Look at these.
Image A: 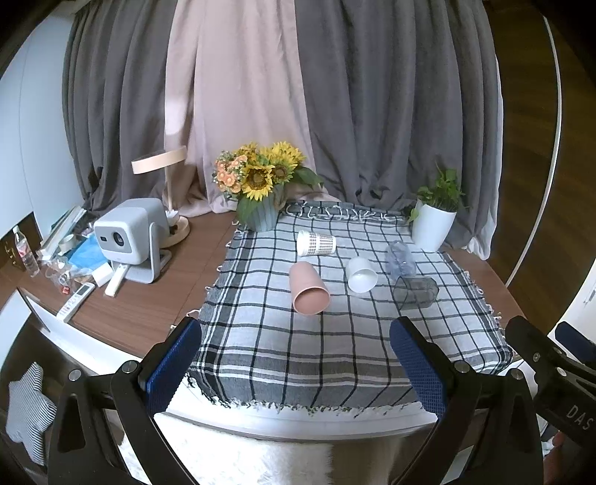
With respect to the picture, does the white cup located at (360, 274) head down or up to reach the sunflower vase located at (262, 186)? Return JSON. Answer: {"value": "up"}
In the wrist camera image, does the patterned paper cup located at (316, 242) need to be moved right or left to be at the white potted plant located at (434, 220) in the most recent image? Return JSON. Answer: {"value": "right"}
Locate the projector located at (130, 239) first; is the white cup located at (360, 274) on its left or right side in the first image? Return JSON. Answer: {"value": "right"}
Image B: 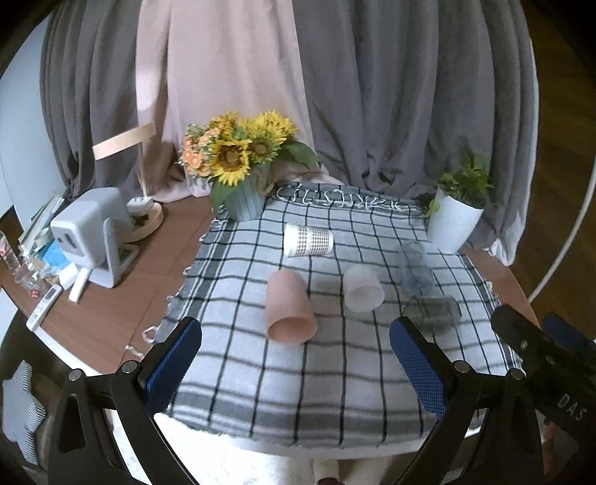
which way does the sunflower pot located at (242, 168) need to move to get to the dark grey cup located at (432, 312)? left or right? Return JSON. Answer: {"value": "right"}
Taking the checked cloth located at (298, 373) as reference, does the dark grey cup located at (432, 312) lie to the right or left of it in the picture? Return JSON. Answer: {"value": "right"}
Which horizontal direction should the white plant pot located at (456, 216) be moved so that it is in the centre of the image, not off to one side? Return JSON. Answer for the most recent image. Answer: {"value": "left"}
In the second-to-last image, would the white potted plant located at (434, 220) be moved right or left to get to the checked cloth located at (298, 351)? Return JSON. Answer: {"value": "left"}
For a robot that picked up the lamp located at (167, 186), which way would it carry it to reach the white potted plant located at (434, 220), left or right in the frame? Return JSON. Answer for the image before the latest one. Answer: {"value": "right"}
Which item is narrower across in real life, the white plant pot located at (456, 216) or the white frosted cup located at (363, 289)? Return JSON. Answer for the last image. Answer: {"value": "white frosted cup"}
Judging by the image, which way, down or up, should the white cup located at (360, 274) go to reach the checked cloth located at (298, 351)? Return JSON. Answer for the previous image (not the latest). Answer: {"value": "down"}
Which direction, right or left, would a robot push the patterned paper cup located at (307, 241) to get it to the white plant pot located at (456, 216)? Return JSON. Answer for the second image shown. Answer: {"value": "right"}
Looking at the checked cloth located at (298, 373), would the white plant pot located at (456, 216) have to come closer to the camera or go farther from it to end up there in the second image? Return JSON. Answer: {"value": "closer"}
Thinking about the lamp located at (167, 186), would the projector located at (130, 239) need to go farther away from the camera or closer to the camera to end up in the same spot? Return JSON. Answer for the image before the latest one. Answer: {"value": "farther"}
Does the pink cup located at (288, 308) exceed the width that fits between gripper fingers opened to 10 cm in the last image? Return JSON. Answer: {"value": false}
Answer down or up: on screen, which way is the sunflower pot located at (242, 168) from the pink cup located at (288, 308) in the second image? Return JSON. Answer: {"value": "up"}
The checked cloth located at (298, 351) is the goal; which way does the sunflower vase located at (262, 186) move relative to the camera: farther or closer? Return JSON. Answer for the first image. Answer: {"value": "closer"}
